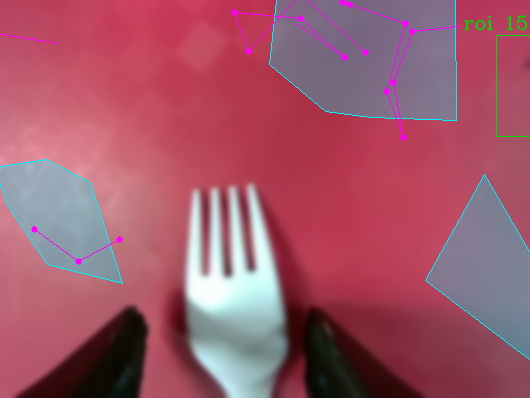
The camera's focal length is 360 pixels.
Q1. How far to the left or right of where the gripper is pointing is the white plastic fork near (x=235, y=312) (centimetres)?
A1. Right by 0.4 cm.

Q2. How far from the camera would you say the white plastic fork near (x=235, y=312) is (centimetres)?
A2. 9.4 cm.

